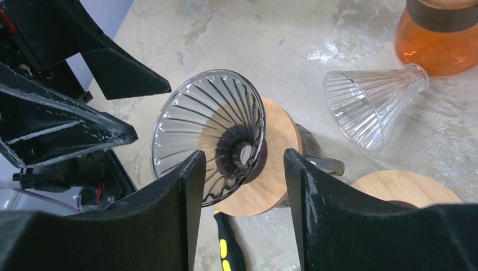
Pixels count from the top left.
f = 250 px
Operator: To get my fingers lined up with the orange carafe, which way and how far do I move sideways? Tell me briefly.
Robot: 0.166 metres right, more or less.
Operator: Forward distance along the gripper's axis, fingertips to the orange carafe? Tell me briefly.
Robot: 0.124 metres or so.
